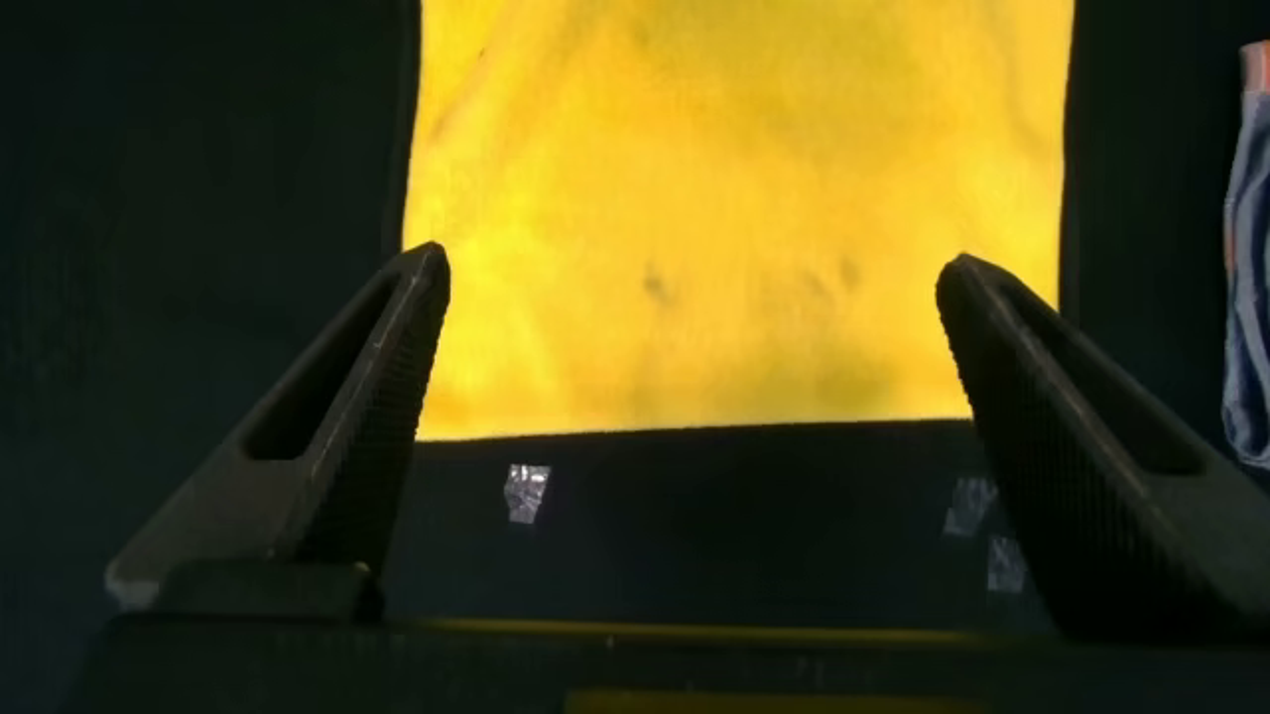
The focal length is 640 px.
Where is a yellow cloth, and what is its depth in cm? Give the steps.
Pixel: (711, 169)
Endpoints: (407, 219), (1056, 219)
Span in the image = 1056 − 407 = 649 px
Actual span ≈ 28.0 cm
Depth = focal length × actual span / span in the image = 640 × 28.0 / 649 = 27.6 cm
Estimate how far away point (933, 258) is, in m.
0.278
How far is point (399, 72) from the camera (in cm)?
25.5
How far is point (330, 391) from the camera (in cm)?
9.3
